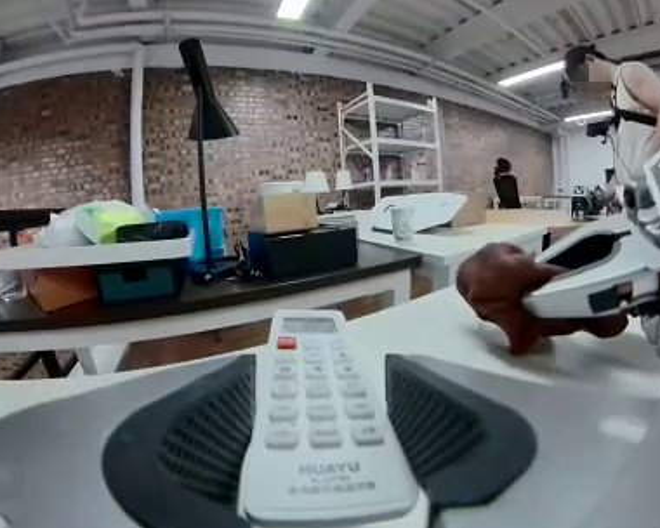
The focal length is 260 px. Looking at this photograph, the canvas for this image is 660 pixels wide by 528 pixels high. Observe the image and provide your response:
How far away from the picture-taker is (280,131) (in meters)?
2.51

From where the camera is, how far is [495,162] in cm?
424.5

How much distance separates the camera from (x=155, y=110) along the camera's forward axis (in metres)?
1.93

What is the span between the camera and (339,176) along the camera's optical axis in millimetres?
2294

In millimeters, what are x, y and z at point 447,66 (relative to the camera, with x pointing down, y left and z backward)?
(-2533, -1599, -2742)

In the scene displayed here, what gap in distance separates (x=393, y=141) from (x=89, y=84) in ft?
10.21

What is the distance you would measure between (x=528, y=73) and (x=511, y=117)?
2.04 m

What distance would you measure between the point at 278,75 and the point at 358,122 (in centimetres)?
108.2

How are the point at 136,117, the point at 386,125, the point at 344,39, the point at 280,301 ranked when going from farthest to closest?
the point at 386,125
the point at 344,39
the point at 136,117
the point at 280,301

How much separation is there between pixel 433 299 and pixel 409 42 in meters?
3.90

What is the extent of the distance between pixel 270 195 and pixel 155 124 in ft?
7.94

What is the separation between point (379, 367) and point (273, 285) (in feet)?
0.96

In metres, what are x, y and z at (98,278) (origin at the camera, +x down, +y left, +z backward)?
(0.037, 0.395, -0.360)

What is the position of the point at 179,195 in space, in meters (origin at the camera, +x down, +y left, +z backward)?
(-0.631, 1.434, -2.216)

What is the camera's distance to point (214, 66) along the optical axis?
206.4cm

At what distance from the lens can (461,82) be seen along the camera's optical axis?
3.17m

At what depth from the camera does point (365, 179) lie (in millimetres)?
3005

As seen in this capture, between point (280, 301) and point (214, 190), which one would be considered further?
point (214, 190)

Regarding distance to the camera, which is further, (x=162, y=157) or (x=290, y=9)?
(x=162, y=157)

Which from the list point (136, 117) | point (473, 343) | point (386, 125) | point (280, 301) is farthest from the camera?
point (386, 125)

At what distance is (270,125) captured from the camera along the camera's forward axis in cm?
245.2

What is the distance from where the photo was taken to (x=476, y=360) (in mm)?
212
